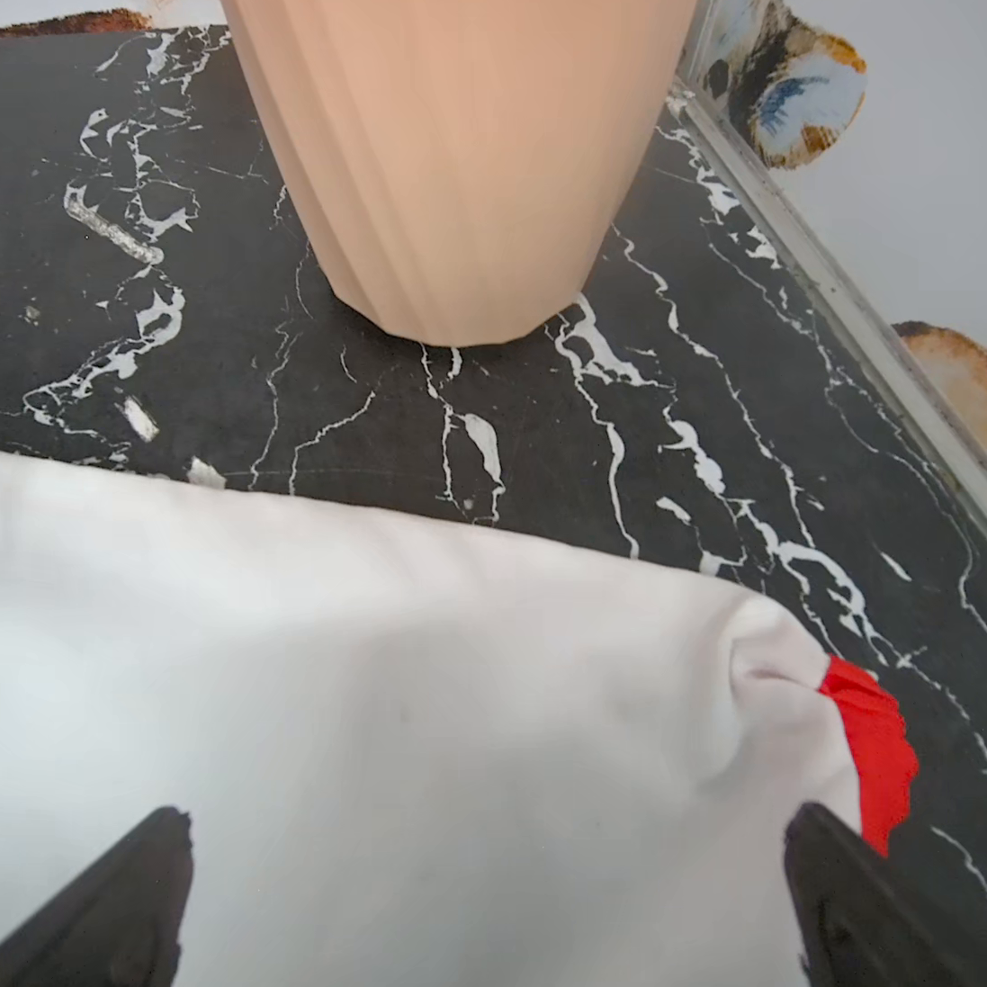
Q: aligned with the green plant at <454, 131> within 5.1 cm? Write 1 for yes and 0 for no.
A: 0
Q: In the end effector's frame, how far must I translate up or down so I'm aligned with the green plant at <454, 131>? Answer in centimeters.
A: up by 9.5 cm
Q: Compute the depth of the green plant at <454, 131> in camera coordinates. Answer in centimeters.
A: 14.2 cm
